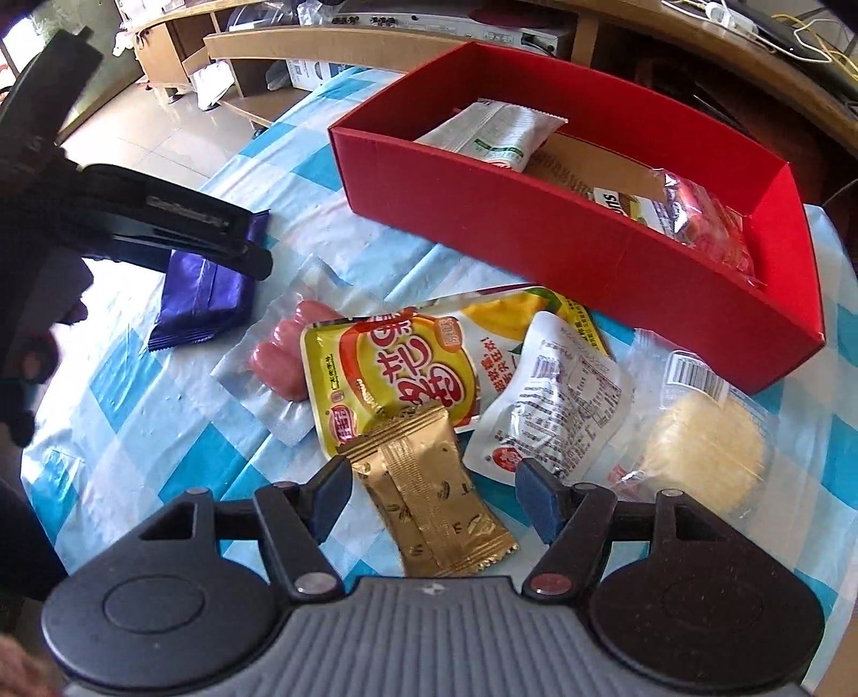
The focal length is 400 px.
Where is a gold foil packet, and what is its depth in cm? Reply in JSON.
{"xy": [406, 460], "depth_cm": 16.5}
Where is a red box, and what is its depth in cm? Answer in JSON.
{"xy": [513, 221], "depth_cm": 18.5}
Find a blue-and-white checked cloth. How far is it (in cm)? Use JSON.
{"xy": [135, 427], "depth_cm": 19.4}
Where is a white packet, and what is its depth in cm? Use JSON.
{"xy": [567, 398], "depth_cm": 17.1}
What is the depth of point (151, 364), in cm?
21.1
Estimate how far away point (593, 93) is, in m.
0.239
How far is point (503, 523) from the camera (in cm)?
16.7
